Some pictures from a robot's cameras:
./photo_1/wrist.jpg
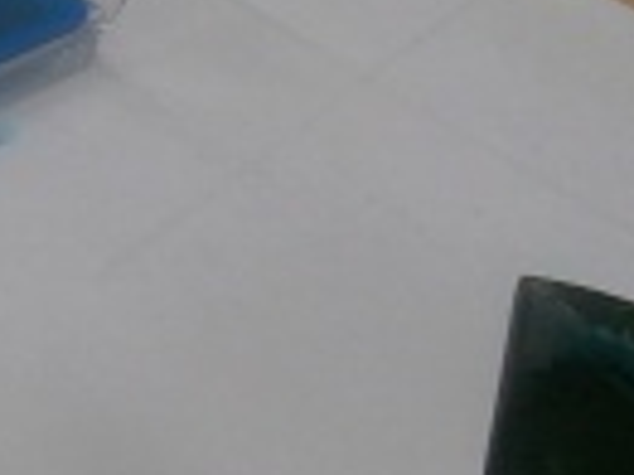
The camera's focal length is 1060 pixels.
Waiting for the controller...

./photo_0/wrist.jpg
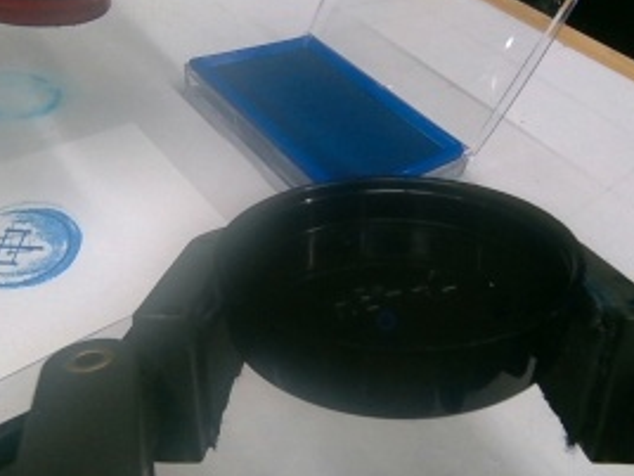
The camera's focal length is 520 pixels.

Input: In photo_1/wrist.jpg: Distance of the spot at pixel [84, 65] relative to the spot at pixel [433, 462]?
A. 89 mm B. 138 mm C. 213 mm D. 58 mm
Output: B
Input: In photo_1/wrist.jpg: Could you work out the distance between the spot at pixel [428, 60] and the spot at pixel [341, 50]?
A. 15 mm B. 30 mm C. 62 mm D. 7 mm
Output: B
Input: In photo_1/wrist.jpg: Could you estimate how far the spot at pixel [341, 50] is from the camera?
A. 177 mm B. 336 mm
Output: B
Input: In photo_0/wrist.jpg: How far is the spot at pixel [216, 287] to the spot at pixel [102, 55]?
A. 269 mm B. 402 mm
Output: A
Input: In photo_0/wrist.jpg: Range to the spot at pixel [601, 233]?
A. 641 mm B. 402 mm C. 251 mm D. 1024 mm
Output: C
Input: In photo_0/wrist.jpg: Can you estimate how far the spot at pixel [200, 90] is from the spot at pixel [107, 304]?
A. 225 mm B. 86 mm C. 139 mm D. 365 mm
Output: C
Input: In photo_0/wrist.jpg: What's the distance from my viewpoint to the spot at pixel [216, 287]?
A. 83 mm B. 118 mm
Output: A
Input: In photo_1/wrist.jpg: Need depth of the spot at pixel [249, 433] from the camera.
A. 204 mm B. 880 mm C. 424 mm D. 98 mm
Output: A
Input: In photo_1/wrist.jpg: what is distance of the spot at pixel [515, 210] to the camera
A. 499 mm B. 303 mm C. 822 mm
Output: B
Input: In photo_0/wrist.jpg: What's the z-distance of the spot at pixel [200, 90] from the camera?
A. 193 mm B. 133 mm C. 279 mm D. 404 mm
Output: C
